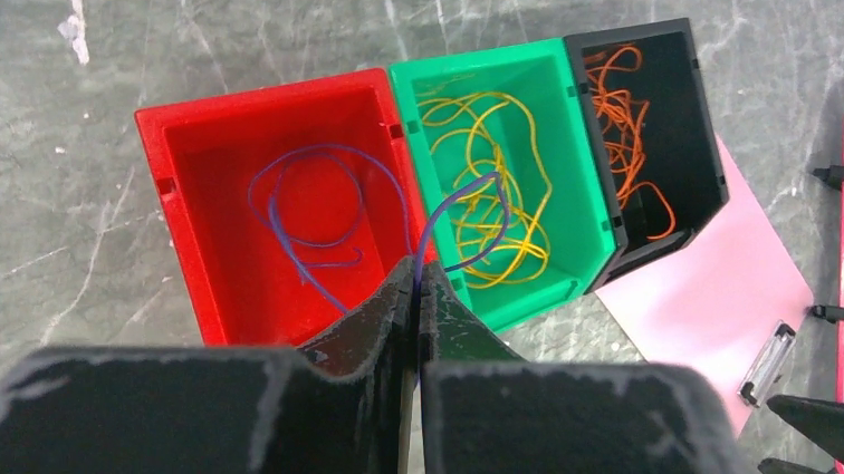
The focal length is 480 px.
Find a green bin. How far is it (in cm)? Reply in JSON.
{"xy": [502, 67], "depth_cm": 29.3}
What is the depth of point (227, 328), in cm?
22.7
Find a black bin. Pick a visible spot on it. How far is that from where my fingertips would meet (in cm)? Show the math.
Where the fingertips would meet: pixel (421, 266), depth ~ 14.9 cm
Black bin: pixel (680, 167), depth ~ 38.3 cm
Ahead = object depth - fingertip depth = 38.3 - 14.9 = 23.4 cm
Right of the fingertips ~ 19.7 cm
Down from the fingertips ~ -5.1 cm
Distance = sqrt(ahead**2 + right**2 + down**2) = sqrt(23.4**2 + 19.7**2 + (-5.1)**2) = 31.0 cm
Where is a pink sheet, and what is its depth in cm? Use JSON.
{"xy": [700, 306], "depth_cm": 45.8}
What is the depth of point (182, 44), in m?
0.285
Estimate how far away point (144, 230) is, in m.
0.274
